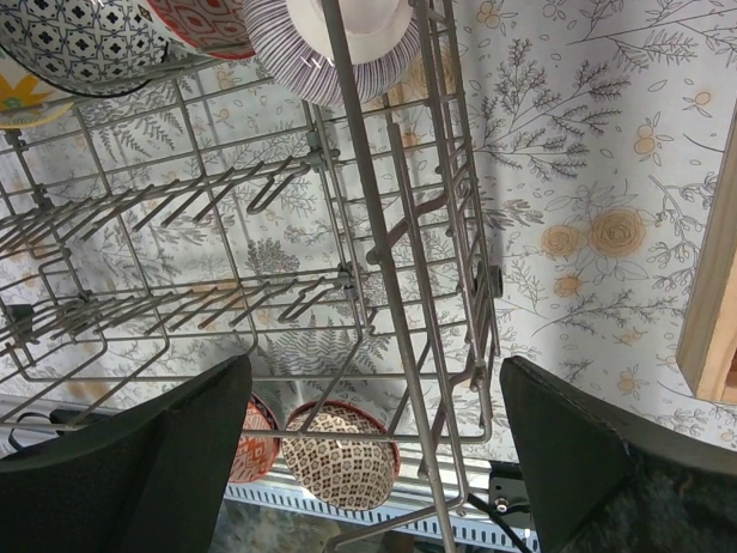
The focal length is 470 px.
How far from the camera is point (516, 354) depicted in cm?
12.9

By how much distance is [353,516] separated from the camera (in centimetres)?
57.4

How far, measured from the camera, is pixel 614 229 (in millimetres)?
354

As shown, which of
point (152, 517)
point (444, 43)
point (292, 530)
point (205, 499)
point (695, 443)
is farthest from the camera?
point (292, 530)

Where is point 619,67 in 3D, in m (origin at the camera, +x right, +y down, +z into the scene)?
(0.170, -0.141, 0.312)

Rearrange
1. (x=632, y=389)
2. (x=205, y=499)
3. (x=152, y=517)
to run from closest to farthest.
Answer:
(x=152, y=517) < (x=205, y=499) < (x=632, y=389)

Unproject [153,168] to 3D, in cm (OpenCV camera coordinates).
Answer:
(-20.9, -10.5, 45.7)

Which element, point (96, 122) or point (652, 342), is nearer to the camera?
point (652, 342)

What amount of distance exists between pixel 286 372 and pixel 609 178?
36.6 centimetres

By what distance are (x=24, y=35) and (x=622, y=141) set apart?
0.433m

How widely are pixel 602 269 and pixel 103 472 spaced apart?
1.236 feet

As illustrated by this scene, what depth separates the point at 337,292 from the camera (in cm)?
45.3

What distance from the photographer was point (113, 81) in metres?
0.344

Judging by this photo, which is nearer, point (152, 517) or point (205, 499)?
point (152, 517)

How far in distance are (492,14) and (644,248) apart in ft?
0.675

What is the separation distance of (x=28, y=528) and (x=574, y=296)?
1.279 ft

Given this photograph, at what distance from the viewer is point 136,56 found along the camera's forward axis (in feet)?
1.192

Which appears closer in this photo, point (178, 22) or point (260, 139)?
point (178, 22)

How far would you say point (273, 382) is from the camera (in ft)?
1.723

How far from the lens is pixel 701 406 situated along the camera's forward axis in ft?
1.273

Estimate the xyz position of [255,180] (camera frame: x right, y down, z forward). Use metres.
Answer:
(-0.103, -0.088, 0.429)

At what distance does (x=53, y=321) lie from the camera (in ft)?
1.761

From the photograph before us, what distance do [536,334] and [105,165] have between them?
44.8cm
